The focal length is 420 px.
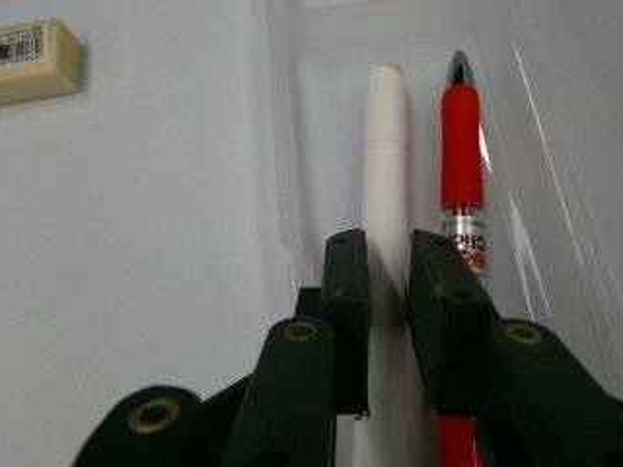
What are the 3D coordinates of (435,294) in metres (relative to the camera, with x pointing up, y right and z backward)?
(-0.010, 0.021, -0.070)

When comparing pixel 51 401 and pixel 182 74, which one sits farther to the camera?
pixel 182 74

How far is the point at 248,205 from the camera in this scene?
133 mm

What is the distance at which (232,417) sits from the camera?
6.3 cm

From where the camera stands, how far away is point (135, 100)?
0.499 feet

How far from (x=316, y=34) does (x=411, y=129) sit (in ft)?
0.172

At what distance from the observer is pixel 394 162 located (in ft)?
0.329

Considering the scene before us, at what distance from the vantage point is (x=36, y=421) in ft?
0.394

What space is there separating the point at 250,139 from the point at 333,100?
0.031 metres

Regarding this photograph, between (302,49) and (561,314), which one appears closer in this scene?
(561,314)

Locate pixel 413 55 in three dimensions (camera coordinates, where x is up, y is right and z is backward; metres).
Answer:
(0.062, 0.036, -0.144)

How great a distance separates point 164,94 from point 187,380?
9.6 centimetres

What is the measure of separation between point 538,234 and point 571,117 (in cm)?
4.3

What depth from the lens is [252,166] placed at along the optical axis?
13.7 cm

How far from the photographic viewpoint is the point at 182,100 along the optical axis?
15.0 centimetres

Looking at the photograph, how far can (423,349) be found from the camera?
7.6 cm

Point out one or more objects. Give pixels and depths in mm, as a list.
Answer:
- white pen [386,137]: 105 mm
- red pen [462,146]: 117 mm
